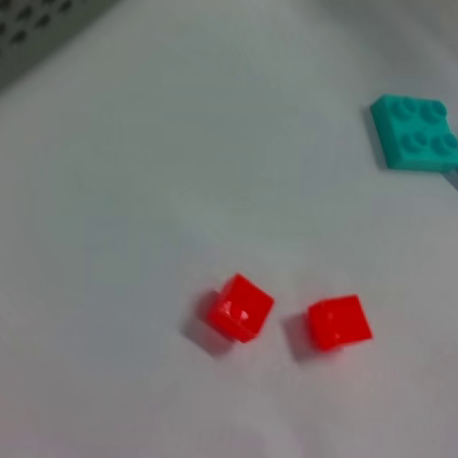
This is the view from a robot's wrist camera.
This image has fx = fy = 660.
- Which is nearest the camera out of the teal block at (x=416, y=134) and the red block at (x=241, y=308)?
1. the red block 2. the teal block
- 1.
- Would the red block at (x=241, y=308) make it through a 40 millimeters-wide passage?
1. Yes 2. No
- 1.
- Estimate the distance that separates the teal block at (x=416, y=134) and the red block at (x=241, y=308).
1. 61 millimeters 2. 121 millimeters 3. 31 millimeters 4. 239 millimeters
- 2.
